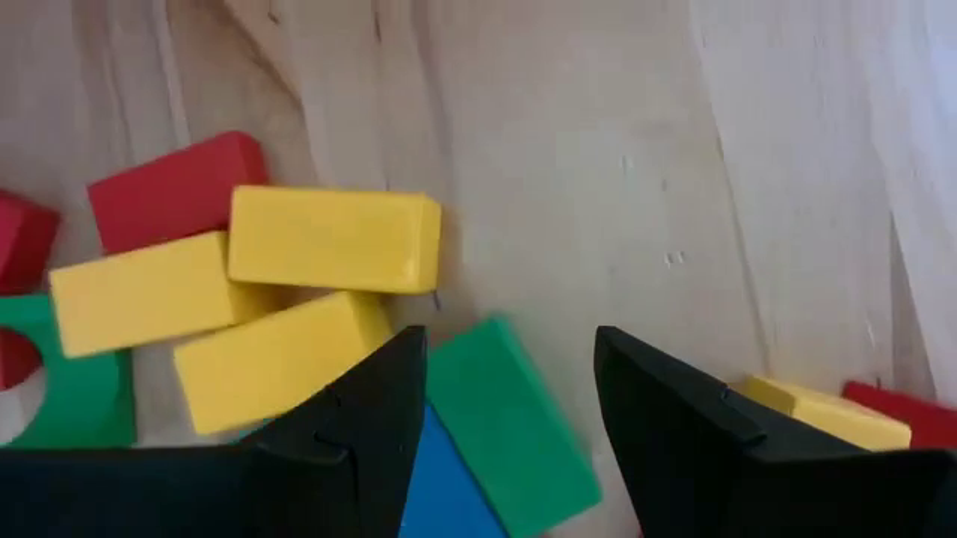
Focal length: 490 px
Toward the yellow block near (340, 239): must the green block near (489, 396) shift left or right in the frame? left
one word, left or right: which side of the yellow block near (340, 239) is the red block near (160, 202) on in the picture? left
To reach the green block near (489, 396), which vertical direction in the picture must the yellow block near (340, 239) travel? down
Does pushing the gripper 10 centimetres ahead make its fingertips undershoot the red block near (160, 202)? no
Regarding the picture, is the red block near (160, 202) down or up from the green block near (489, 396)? up
